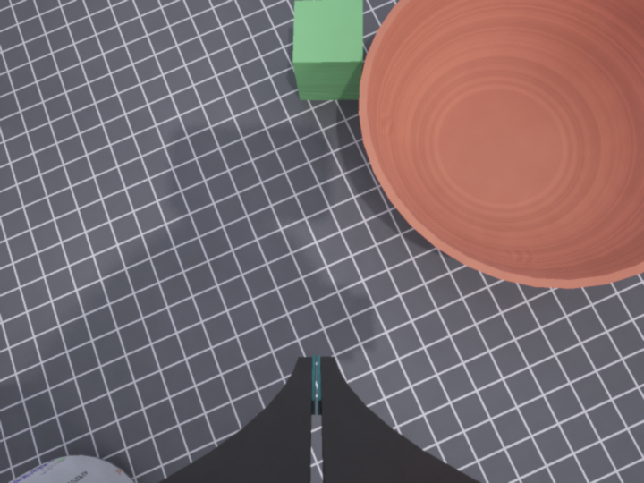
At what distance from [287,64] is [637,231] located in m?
0.175

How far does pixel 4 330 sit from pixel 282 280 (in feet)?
0.450

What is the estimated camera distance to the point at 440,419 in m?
0.160

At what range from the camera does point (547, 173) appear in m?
0.171

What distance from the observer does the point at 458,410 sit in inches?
6.31

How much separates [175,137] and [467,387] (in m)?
0.187

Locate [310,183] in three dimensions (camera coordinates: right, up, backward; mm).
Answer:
(-6, 29, -180)

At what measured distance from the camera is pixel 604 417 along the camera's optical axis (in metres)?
0.157

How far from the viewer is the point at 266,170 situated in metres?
0.182

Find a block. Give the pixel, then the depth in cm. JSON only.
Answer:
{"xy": [328, 49], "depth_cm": 15.7}

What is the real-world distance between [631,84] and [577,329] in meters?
0.112

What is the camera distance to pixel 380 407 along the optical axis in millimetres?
162

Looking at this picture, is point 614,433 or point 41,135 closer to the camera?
point 614,433

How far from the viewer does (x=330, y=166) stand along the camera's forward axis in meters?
0.181

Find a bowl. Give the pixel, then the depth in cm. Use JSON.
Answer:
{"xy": [513, 133], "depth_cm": 17.5}

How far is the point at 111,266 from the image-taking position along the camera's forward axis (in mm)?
178

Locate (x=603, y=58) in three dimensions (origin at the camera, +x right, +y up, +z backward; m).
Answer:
(0.128, 0.083, -0.164)

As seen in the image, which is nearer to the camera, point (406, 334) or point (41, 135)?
point (406, 334)
